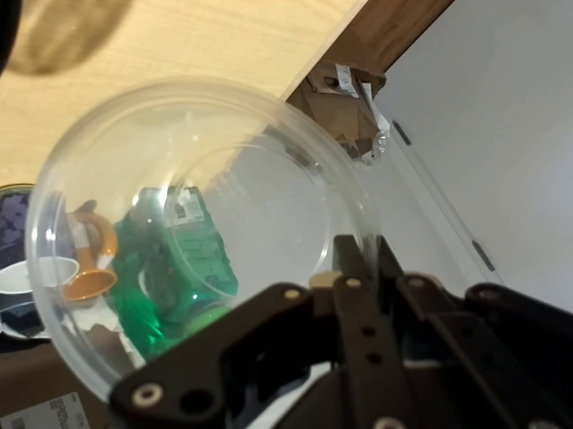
Need depth of the surface at (467, 263) from the camera.
204.6 cm
Need depth of the surface at (424, 400) from the camera.
8.6 cm
Need depth of the surface at (428, 75) from the camera.
214.8 cm
Need depth of the surface at (82, 105) from the camera.
40.7 cm
Need depth of the surface at (12, 137) from the camera.
40.3 cm
